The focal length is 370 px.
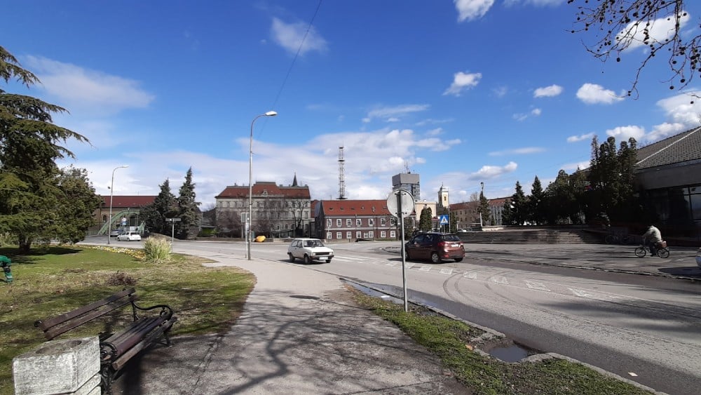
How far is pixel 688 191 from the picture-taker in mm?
31750

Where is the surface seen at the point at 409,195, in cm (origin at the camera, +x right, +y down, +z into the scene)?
(135, -5, 846)

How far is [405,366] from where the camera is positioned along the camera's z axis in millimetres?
4547

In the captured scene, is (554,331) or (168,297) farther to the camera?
(168,297)

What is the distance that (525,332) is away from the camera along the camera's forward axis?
250 inches

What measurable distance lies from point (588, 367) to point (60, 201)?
26807mm

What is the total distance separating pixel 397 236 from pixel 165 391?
74.7m

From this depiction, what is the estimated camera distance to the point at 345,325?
6531mm

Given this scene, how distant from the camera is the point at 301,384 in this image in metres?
4.05

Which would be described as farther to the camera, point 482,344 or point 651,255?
point 651,255

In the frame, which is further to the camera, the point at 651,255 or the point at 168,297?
the point at 651,255

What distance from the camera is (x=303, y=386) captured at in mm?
3982

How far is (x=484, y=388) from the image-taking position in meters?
3.88

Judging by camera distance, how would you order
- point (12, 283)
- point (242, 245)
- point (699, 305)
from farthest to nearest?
point (242, 245) > point (12, 283) > point (699, 305)

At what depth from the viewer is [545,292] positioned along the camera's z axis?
10188 millimetres

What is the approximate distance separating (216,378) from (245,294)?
5.75 metres

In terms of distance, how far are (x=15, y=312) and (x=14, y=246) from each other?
91.5ft

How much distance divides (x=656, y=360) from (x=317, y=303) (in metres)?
6.11

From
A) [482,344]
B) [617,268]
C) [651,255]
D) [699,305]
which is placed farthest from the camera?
[651,255]

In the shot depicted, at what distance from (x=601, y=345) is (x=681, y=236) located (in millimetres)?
32585

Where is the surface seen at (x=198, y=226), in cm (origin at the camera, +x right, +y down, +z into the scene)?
(-3145, 596, 7575)

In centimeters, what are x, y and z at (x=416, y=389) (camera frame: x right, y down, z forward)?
(70, 204, 390)

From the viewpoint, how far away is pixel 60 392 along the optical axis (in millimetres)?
2996
